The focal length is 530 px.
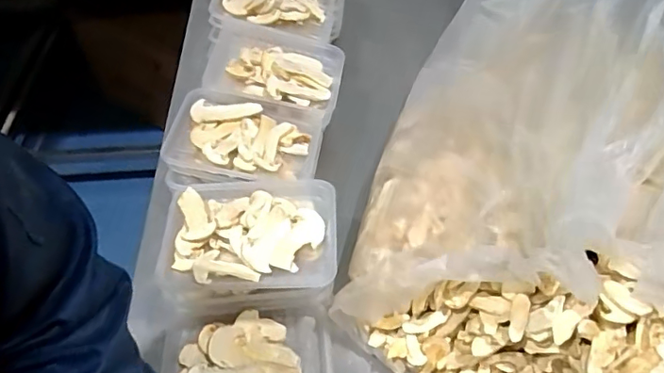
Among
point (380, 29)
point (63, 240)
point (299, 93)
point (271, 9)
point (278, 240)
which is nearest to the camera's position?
point (63, 240)

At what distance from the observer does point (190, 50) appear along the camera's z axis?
3.895 feet

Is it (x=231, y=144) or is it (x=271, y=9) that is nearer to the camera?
(x=231, y=144)

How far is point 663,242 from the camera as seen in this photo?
0.432 m

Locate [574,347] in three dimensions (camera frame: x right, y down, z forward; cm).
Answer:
(21.5, 14.2, 46.8)

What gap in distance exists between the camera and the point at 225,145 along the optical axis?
2.165ft

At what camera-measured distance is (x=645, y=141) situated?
0.474 metres

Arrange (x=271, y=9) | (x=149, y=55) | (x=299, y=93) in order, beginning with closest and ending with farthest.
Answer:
(x=299, y=93) → (x=271, y=9) → (x=149, y=55)

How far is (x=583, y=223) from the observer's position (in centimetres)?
40.7

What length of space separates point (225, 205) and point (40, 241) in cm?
25.2

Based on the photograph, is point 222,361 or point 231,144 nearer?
point 222,361

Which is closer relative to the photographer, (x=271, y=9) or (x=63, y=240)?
(x=63, y=240)

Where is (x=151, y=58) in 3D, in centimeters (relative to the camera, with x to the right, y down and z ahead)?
(-54.8, -38.8, 160.5)

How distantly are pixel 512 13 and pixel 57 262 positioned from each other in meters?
0.617

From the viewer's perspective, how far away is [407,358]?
53.2cm

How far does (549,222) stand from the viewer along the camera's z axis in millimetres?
430

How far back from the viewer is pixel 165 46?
1.543 metres

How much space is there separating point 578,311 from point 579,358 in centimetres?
4.1

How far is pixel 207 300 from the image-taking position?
1.914 ft

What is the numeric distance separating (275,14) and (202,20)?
421 millimetres

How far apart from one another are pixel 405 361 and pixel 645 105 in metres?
0.345

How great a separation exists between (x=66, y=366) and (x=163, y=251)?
8.63 inches

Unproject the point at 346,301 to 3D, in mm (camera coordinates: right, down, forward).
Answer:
(15, 120, 551)
